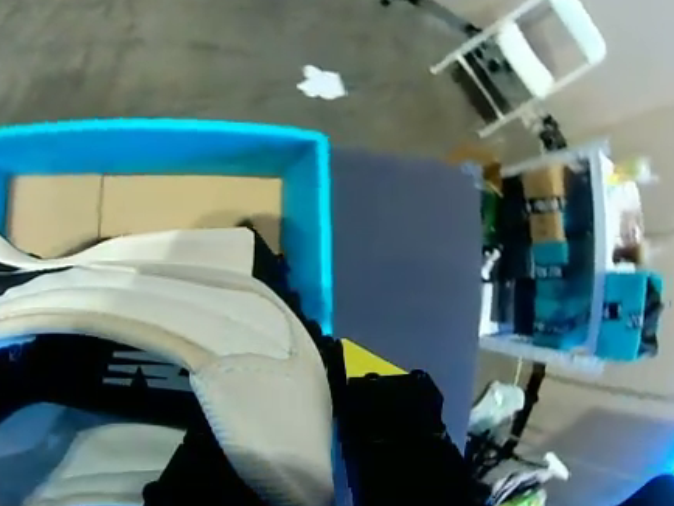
Depth-wise, the spot at x=510, y=0 exceeds the spot at x=587, y=205 by 0.22 m.
The z-distance from the camera to the spot at x=319, y=89 is 1.22 m.
The distance from the camera to the spot at x=505, y=312 is 1.31 m.
Between the spot at x=339, y=140 and the spot at x=258, y=168, the object deeper in the scene is the spot at x=339, y=140.
